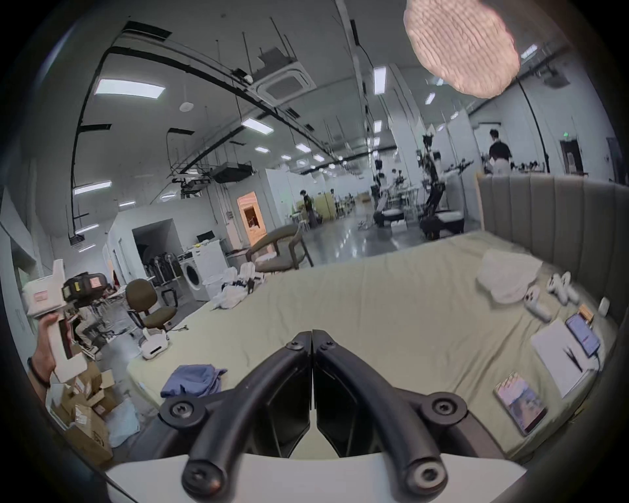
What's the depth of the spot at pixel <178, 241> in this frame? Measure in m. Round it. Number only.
6.2
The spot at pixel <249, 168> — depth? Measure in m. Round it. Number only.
7.1
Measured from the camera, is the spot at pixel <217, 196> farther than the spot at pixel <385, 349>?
Yes.
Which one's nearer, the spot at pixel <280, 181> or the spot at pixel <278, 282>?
spot at pixel <278, 282>
